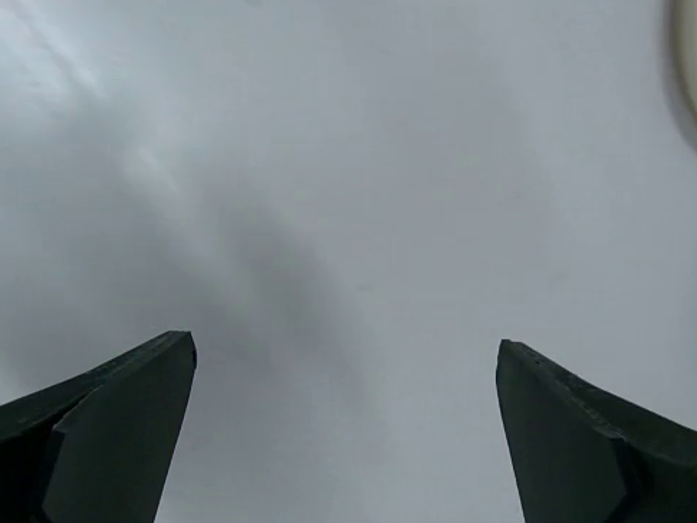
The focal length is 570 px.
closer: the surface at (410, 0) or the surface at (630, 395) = the surface at (410, 0)
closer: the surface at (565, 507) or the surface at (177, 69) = the surface at (565, 507)
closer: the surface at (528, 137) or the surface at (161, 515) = the surface at (161, 515)
